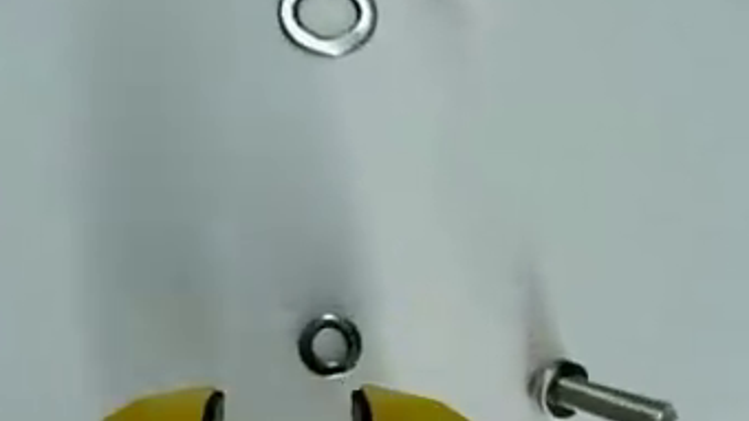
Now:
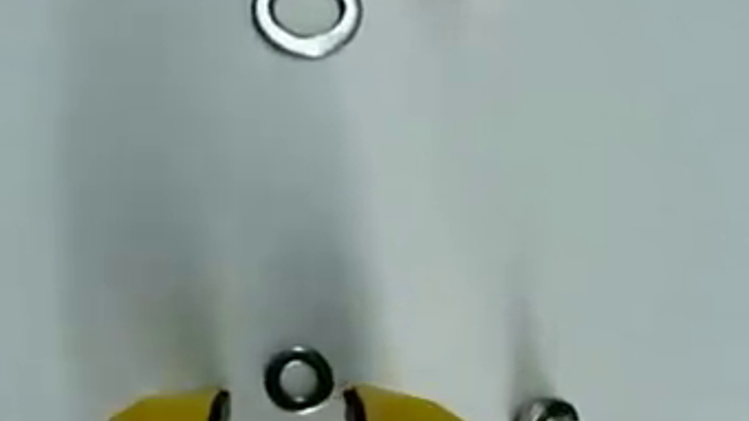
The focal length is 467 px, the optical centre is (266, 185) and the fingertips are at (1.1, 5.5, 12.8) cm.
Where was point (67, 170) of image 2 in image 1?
[105, 167]
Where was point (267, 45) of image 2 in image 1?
[291, 45]
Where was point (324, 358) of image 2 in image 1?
[354, 325]
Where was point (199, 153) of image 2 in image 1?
[230, 147]
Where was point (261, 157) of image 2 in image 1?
[287, 150]
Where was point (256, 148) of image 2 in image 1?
[283, 141]
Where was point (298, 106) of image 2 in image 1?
[319, 104]
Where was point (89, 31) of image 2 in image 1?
[124, 36]
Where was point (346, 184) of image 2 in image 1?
[365, 173]
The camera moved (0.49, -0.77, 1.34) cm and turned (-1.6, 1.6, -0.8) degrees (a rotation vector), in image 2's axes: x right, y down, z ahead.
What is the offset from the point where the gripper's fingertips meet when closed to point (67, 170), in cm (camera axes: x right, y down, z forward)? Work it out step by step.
Match in image 1: (105, 167)
Lens distortion: too large to triangulate
Depth ≈ 14.0 cm
Right of the camera ≈ -6.4 cm
Down from the camera ≈ -0.5 cm
Offset = (right, down, depth) − fingertips = (-6.4, -0.5, 14.0) − (1.1, 5.5, 12.8) = (-7.5, -6.0, 1.2) cm
Would closing now pinch that exact spot? no
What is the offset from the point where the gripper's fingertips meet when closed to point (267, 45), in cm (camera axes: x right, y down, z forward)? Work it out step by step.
Match in image 1: (291, 45)
Lens distortion: too large to triangulate
Depth ≈ 14.6 cm
Right of the camera = (x − centre x) × depth / focal length = (267 − 266) × 14.6 / 467 = 0.0 cm
Down from the camera = (y − centre y) × depth / focal length = (45 − 185) × 14.6 / 467 = -4.4 cm
Offset = (right, down, depth) − fingertips = (0.0, -4.4, 14.6) − (1.1, 5.5, 12.8) = (-1.1, -9.9, 1.8) cm
Would closing now pinch that exact spot? no
